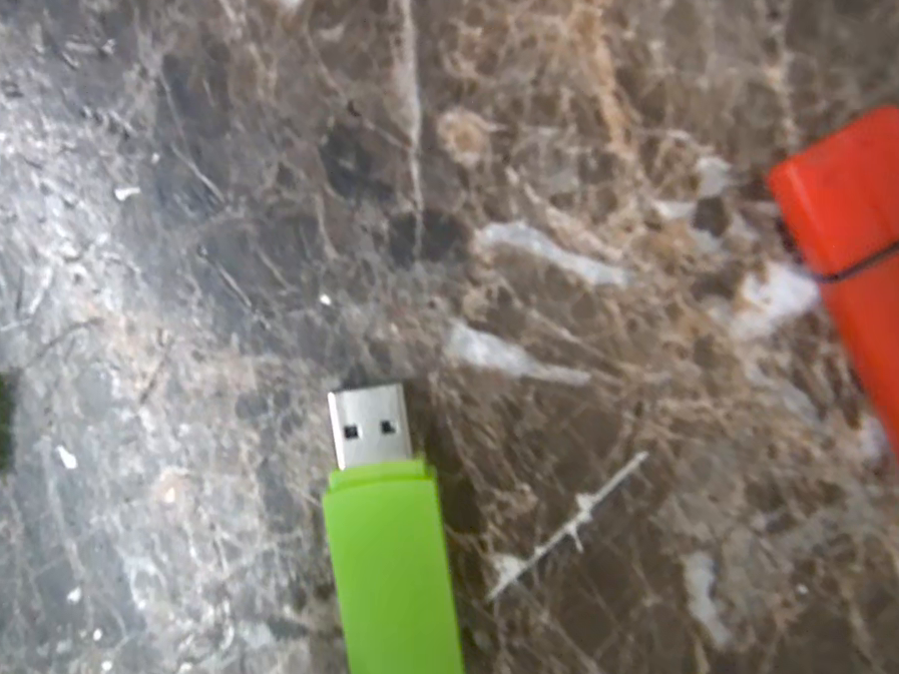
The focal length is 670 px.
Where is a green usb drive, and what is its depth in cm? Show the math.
Location: (378, 501)
Endpoints: (333, 573), (446, 555)
Apparent size = √((446 - 333)² + (573 - 555)²) = 114 px
Real size ≈ 1.8 cm
Depth = focal length × real size / apparent size = 670 × 1.8 / 114 = 10.6 cm
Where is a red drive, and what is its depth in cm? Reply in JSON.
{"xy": [859, 200], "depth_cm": 9.3}
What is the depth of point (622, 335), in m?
0.11
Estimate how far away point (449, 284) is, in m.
0.11
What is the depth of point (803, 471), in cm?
10.6
